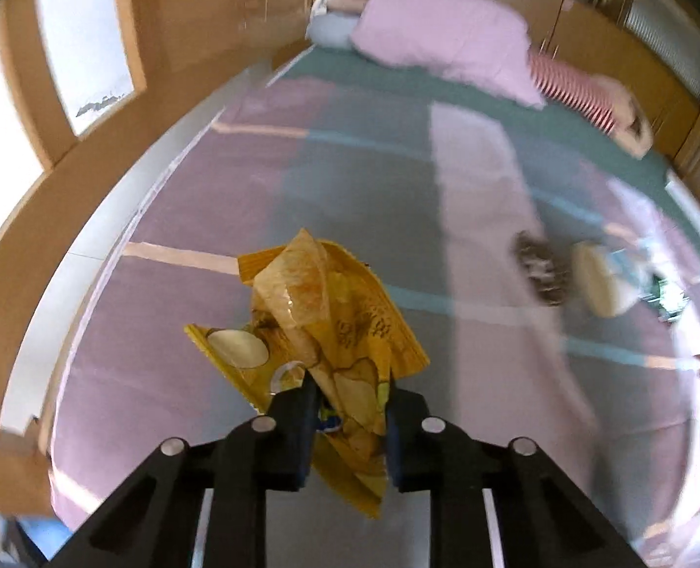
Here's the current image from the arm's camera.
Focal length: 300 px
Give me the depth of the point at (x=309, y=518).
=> about 12.8 cm
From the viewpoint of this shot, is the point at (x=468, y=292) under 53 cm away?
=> yes
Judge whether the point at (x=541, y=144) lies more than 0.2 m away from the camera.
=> yes
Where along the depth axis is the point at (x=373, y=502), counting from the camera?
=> about 9.5 cm
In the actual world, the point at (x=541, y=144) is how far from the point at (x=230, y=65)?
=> about 53.5 cm
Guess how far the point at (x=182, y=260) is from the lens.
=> about 20.8 cm
